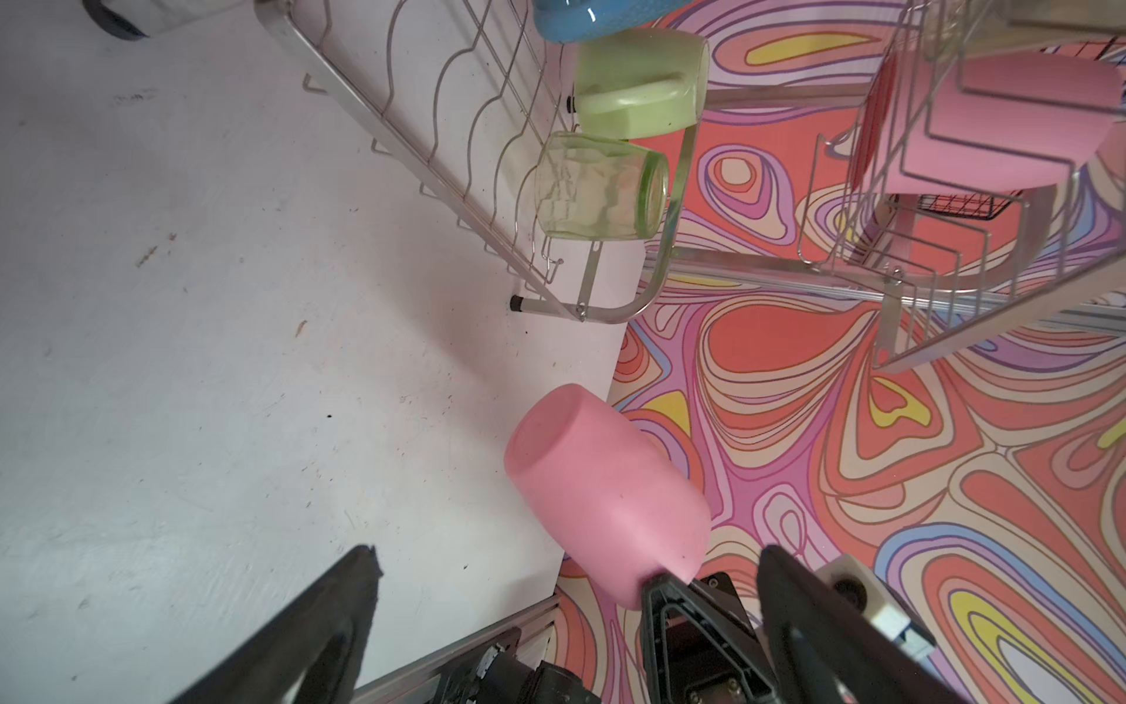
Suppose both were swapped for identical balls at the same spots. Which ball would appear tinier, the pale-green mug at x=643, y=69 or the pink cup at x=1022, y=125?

The pale-green mug.

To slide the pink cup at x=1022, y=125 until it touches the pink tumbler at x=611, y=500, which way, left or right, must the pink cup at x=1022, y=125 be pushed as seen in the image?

Left.

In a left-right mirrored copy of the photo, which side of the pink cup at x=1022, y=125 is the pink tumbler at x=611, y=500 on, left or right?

Right.

